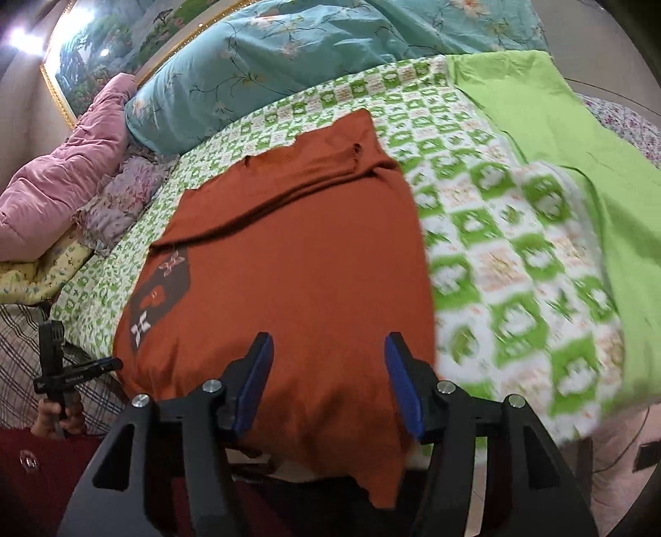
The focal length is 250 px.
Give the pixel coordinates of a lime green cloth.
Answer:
(578, 174)

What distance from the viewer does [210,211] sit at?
0.42 m

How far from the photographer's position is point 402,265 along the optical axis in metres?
0.18

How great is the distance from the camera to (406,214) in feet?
0.71

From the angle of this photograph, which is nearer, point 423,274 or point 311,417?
point 311,417

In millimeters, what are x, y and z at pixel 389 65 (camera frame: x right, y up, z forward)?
(146, 482, 437)

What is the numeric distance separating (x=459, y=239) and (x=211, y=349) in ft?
0.75

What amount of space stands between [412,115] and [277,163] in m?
0.27

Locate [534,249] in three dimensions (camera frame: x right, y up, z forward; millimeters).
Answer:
(158, 18, 146)

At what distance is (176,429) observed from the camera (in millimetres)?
59

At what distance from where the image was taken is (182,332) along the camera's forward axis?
24.4 cm

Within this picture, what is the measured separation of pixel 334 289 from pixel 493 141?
285 millimetres

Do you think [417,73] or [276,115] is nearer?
[417,73]

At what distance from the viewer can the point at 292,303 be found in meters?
0.20

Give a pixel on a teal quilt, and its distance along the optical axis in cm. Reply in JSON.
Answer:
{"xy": [289, 54], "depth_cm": 45.5}

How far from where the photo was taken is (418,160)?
0.867ft

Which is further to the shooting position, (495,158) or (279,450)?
(495,158)

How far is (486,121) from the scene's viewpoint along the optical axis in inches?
11.45

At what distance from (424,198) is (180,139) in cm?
84.3
